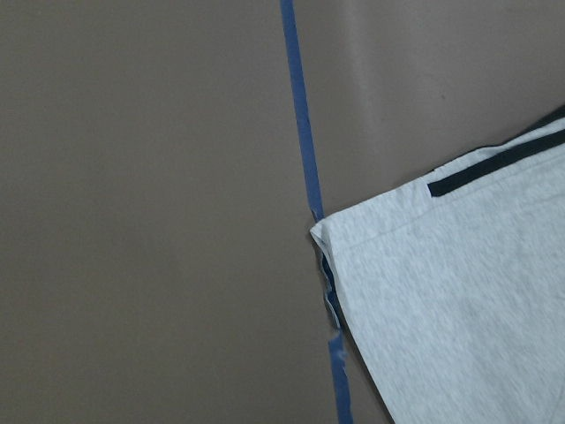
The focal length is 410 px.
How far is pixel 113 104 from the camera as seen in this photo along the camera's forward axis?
0.284m

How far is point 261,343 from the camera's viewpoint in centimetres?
27.1

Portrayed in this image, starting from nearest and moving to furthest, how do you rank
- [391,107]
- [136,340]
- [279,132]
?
[136,340], [279,132], [391,107]

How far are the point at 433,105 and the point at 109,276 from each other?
27.3 centimetres

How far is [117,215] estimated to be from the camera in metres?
0.270

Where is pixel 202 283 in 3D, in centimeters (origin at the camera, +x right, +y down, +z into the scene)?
(-5.3, 4.5, 27.2)

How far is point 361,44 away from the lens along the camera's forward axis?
0.328 metres

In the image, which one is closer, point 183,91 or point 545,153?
point 183,91

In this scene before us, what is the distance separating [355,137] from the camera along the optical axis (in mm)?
312

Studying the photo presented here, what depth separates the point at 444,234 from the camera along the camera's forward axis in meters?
0.309

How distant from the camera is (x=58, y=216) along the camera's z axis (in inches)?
10.38

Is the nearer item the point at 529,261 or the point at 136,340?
the point at 136,340

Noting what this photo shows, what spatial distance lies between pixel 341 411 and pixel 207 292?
0.388ft

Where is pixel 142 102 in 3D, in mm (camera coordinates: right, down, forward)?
(-98, -78, 287)

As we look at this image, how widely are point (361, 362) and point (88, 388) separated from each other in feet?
0.573

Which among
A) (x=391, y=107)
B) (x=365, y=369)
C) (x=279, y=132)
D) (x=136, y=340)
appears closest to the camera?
(x=136, y=340)

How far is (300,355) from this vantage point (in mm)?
274

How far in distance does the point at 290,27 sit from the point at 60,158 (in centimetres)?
19.3

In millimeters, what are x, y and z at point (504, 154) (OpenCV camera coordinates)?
(178, -48, 329)

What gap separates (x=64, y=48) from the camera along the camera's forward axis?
0.285m

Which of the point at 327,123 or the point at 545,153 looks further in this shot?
the point at 545,153

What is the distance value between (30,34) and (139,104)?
0.088 meters

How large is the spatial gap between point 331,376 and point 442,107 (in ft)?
0.737
